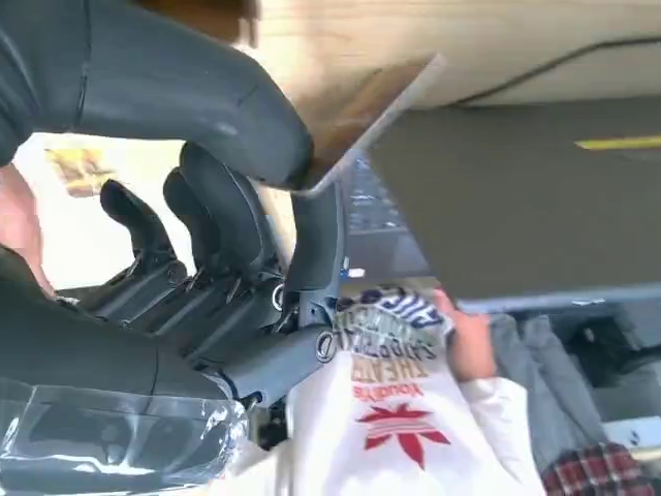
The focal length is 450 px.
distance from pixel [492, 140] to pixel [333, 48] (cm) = 14.1
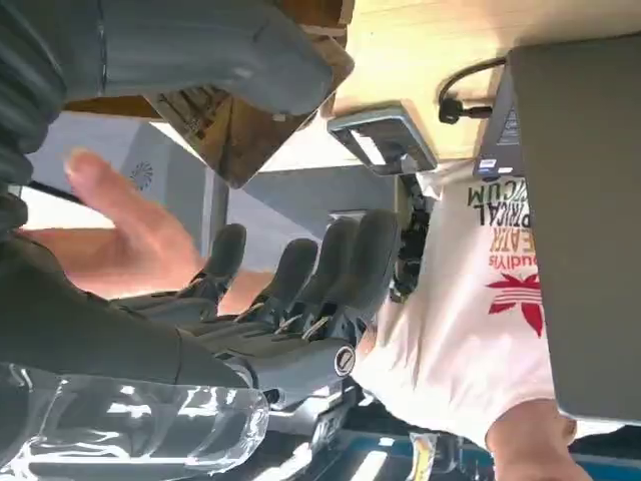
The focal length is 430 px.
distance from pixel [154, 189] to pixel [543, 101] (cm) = 113.4
